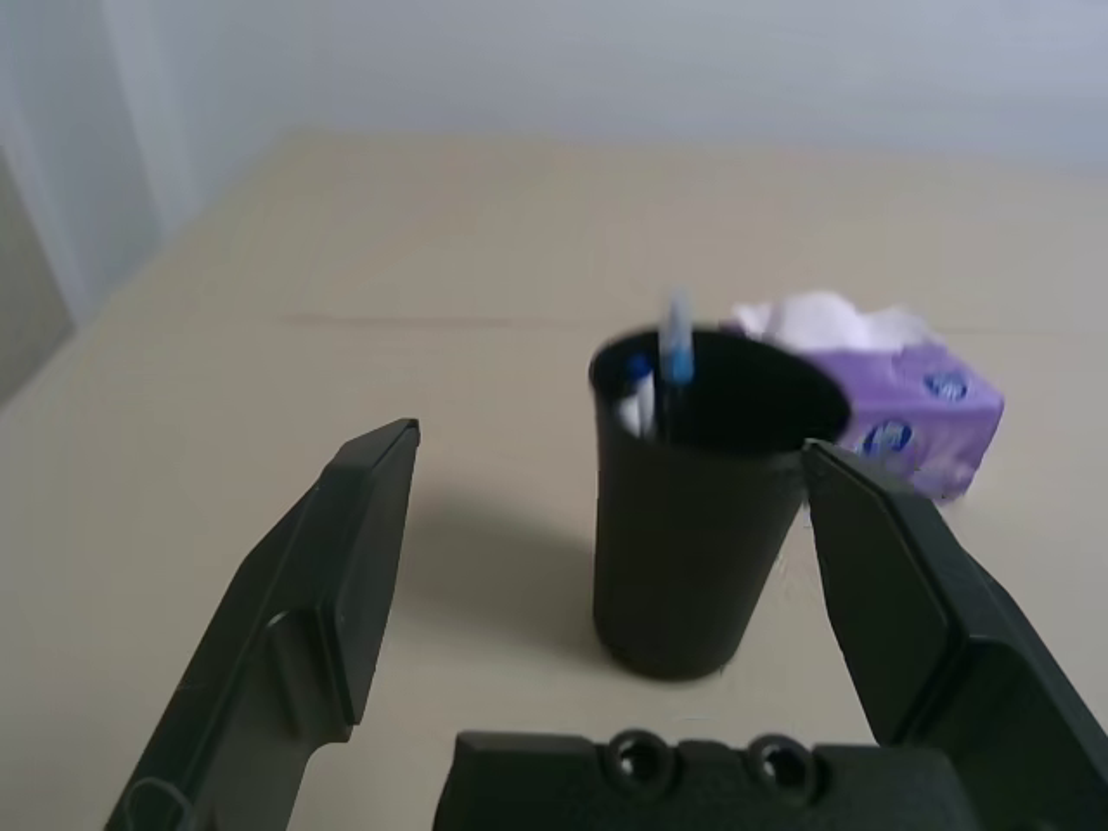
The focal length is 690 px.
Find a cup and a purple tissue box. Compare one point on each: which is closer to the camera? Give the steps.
Cup: at (695, 504), depth ≈ 19.5 cm
Purple tissue box: at (901, 416), depth ≈ 31.8 cm
Depths: 19.5 < 31.8
Closer to the camera: cup
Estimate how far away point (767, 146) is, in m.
1.018
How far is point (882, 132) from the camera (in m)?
1.055
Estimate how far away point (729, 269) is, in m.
0.612
